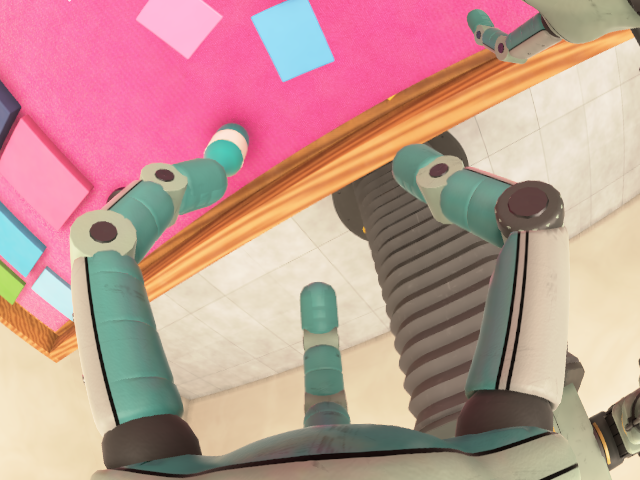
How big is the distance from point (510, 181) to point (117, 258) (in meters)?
0.100

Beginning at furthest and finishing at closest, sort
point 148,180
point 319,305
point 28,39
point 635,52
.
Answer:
point 635,52 → point 28,39 → point 319,305 → point 148,180

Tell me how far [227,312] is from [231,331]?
20.3cm

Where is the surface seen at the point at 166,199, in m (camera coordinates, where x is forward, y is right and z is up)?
(0.091, -0.046, 0.012)

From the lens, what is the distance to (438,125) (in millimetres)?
477

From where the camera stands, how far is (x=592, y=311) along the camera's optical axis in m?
1.403

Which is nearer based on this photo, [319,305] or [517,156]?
[319,305]

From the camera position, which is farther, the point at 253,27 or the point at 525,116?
the point at 525,116

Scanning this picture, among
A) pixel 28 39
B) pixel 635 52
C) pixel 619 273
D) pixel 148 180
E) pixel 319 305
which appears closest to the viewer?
pixel 148 180

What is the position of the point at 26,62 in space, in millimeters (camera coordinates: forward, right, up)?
(375, -541, 327)

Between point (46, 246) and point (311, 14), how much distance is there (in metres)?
0.799

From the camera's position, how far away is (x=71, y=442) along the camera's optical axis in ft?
5.153

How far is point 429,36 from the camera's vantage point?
435 millimetres

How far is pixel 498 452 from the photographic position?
0.113 ft

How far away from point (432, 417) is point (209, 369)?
7.738ft

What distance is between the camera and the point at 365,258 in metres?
1.745

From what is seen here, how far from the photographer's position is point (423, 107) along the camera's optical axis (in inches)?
18.49

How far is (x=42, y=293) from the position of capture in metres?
0.725

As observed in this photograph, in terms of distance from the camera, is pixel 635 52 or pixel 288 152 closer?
pixel 288 152

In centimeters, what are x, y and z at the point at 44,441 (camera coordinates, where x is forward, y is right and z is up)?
(139.0, -187.2, -136.9)

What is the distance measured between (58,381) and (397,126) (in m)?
2.692

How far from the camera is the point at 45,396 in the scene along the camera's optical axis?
158.5 cm

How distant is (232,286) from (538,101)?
6.115 ft
